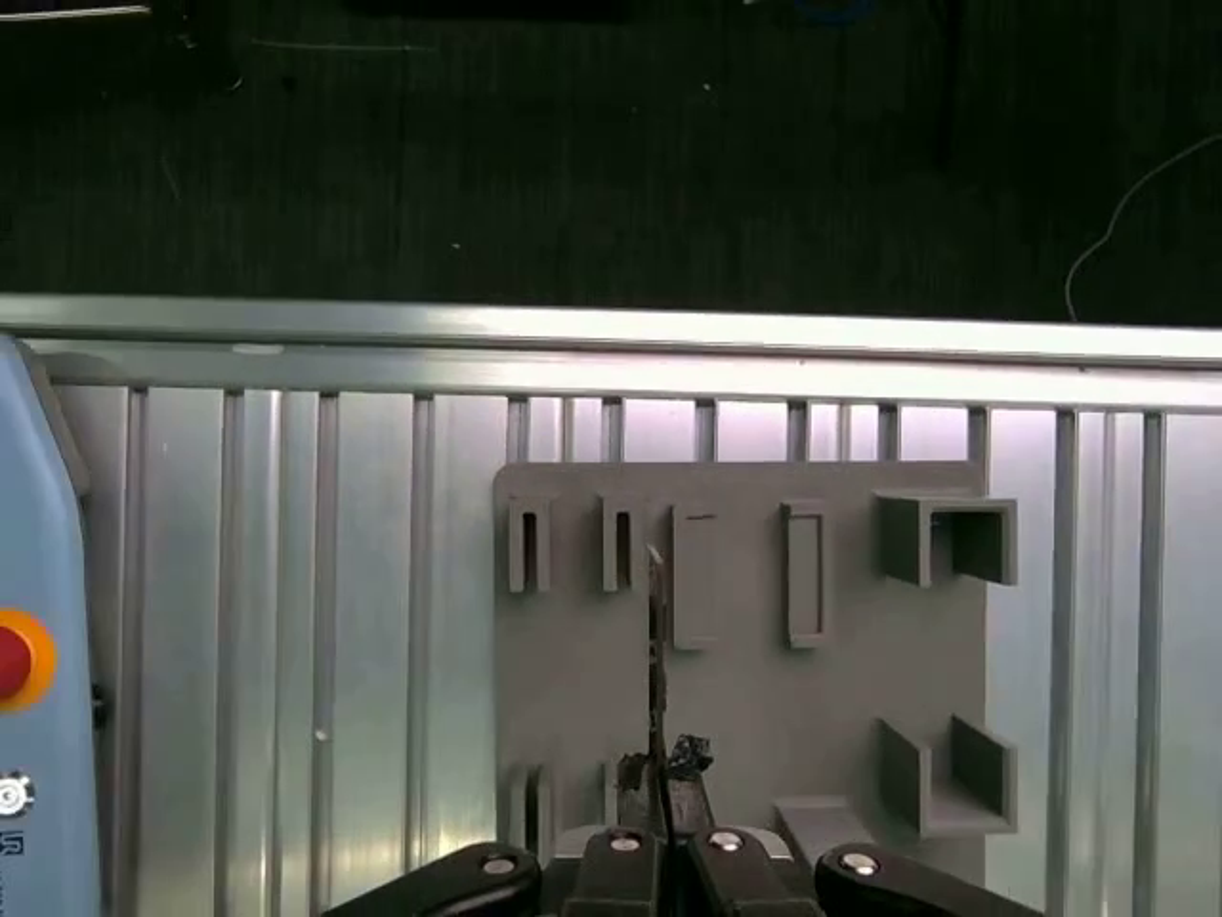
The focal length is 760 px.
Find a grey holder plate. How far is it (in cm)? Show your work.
Position in the image: (825, 660)
Opposite edges: (497, 670), (984, 670)
Span in the image = 984 − 497 = 487 px
True span ≈ 20.6 cm
Depth = focal length × true span / span in the image = 760 × 20.6 / 487 = 32.1 cm
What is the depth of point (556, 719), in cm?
31.3
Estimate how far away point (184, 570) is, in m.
0.312
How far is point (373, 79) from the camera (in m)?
1.101
